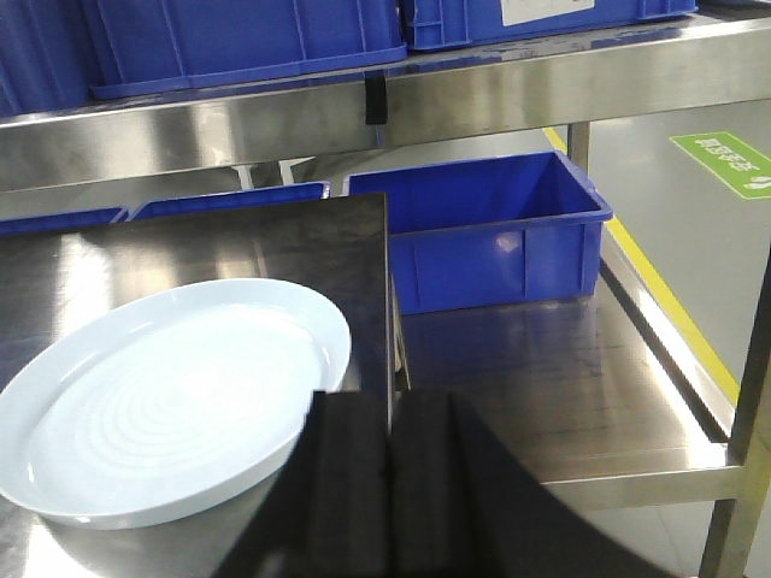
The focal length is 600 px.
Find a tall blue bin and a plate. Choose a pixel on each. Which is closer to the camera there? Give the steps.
Tall blue bin: at (157, 45), depth ≈ 66.9 cm
Plate: at (166, 406), depth ≈ 32.3 cm
Compare the depths: 32.3 < 66.9
Closer: plate
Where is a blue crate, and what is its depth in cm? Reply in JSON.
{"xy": [488, 231], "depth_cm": 105.6}
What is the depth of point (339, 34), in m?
0.67
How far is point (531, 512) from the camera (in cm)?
7.6
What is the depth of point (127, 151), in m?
0.53
